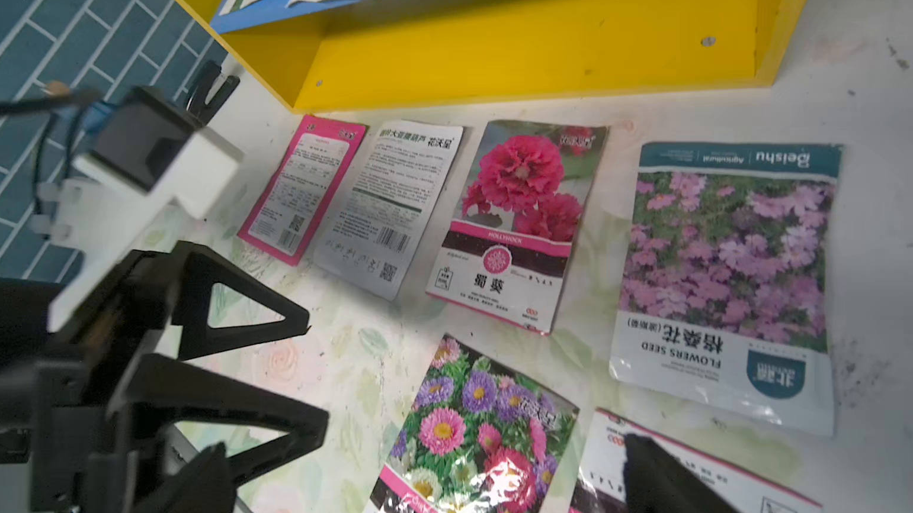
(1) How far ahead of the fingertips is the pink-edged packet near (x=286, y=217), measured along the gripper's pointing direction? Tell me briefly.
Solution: 14 inches along the approach axis.
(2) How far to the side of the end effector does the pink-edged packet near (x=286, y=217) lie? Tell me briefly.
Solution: 6 inches to the left.
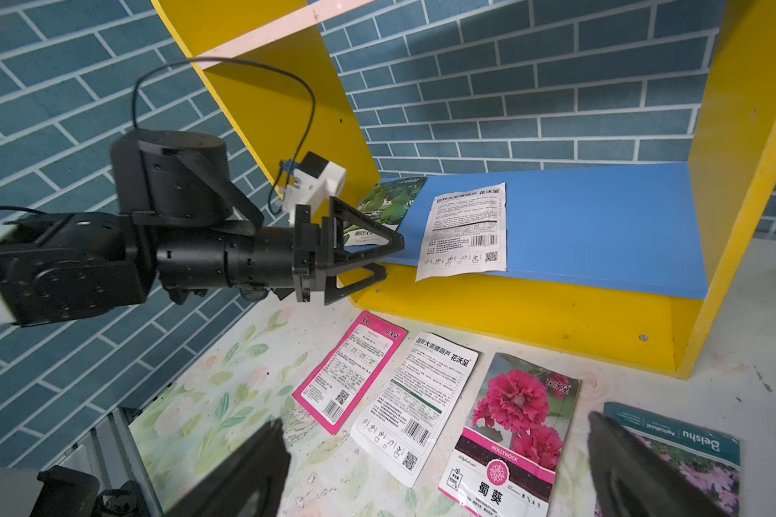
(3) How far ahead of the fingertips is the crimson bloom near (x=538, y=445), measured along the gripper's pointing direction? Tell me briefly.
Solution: 6 inches along the approach axis.
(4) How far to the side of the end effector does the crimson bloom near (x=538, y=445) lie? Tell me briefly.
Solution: 5 inches to the right.
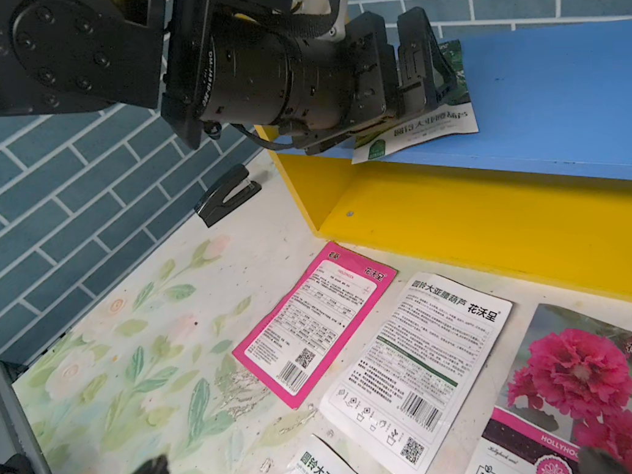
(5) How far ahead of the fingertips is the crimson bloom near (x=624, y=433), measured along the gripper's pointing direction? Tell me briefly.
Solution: 6 inches along the approach axis.
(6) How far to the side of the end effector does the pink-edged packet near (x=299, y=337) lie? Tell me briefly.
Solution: 3 inches to the left.
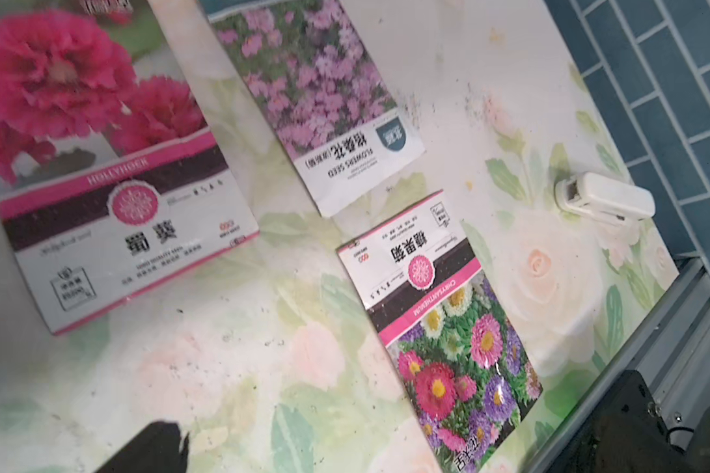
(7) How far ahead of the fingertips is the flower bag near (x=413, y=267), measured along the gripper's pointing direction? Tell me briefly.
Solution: 8 inches along the approach axis.
